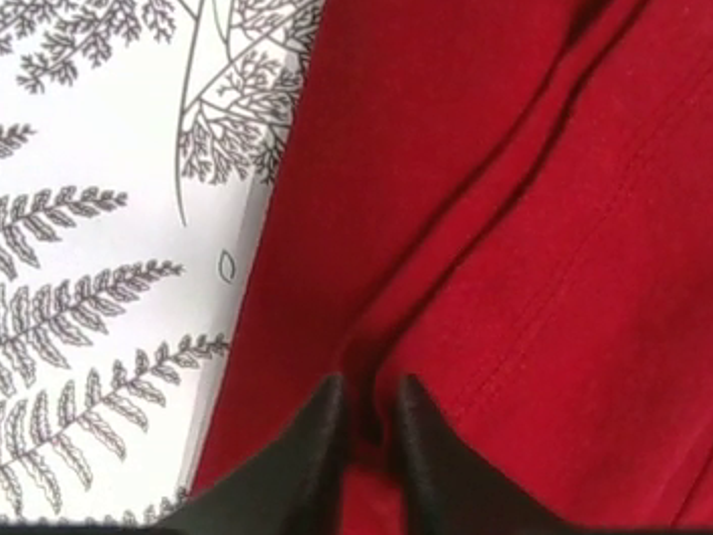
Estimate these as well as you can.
The real-world distance between pixel (235, 414) and pixel (71, 122) is approximately 6.7 centimeters.
The distance from pixel (104, 281) to pixel (514, 501) is 10.4 centimeters.
From the lens, pixel (406, 180) is about 15.3 centimeters away.
